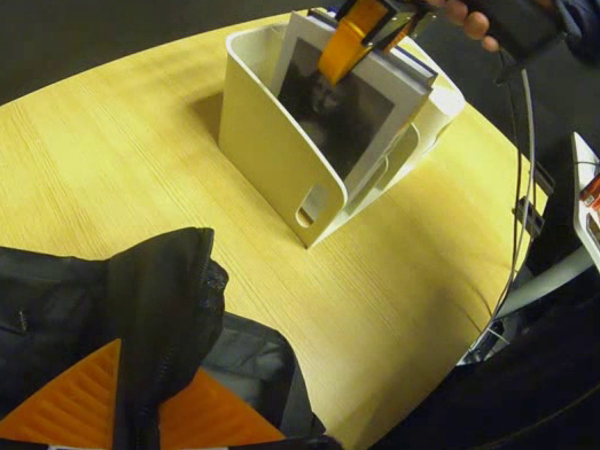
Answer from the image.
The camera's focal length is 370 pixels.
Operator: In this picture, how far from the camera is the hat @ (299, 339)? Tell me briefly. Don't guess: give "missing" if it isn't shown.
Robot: missing
Operator: Locate a wooden table and estimate the distance from the camera (centimeters). Don't guess: give "missing" if it isn't shown.
Robot: (110, 139), 53.2 centimeters
Operator: The point at (326, 215) — depth? Tell me briefly.
Robot: Approximately 44.6 centimeters.
